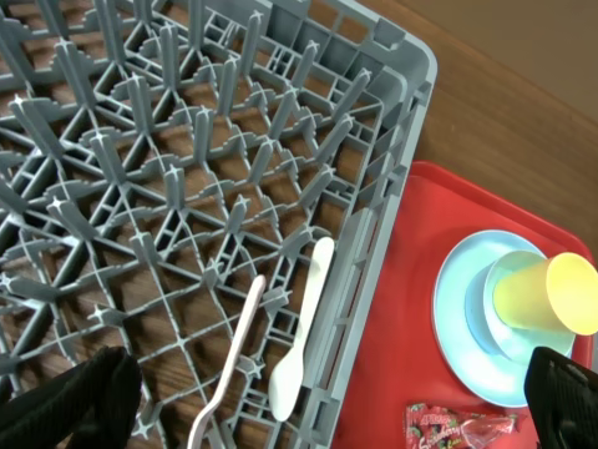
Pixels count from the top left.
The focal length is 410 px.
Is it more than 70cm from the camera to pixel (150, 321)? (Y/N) N
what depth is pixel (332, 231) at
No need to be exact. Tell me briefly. The depth is 40cm.
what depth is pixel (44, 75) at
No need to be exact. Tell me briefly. Maybe 36cm.
